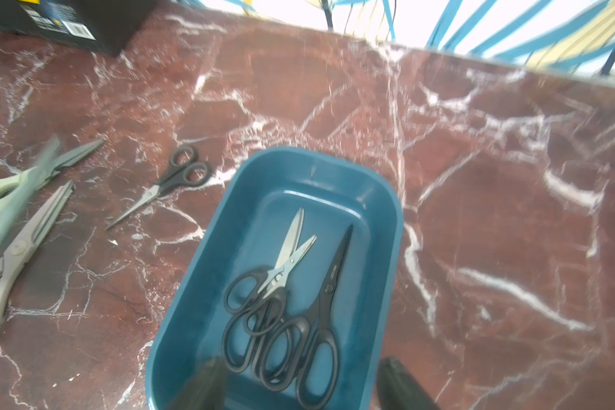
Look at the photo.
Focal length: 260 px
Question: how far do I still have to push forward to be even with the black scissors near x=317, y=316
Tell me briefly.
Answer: Estimated 12.8 centimetres.

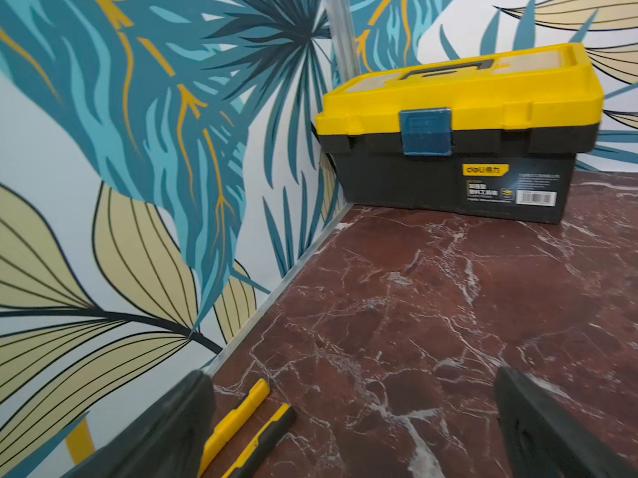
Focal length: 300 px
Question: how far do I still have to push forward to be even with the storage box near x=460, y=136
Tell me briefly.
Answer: Estimated 30.2 centimetres.

